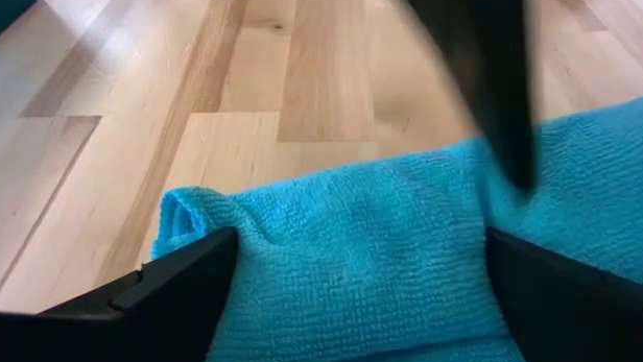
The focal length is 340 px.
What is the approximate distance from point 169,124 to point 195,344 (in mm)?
96

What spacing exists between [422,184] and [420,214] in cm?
1.2

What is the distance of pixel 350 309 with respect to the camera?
0.295 ft

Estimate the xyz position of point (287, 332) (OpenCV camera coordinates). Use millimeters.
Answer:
(-9, 40, 88)

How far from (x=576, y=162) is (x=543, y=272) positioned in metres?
0.05

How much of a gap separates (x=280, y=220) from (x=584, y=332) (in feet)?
0.27

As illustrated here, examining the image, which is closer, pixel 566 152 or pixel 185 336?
pixel 185 336

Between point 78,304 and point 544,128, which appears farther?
point 544,128

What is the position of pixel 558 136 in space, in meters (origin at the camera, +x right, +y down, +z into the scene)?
(0.078, -0.015, 0.108)

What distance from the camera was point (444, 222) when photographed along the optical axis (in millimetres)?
101

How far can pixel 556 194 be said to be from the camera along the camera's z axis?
0.328ft

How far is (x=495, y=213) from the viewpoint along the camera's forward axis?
103 millimetres

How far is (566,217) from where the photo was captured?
3.80 inches

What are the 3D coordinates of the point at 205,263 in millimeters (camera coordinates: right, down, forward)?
(-29, 21, 85)

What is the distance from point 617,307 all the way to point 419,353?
4.7 cm

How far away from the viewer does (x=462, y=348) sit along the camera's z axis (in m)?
0.09

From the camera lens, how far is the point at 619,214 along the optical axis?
94 mm

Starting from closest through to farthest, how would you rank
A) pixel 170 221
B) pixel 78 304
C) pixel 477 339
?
pixel 78 304 → pixel 477 339 → pixel 170 221

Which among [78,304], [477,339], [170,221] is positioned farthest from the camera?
[170,221]

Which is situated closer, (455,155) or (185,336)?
(185,336)

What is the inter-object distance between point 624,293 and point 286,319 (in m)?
0.07

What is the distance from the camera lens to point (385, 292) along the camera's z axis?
0.09m

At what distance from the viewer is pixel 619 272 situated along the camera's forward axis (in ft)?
0.29
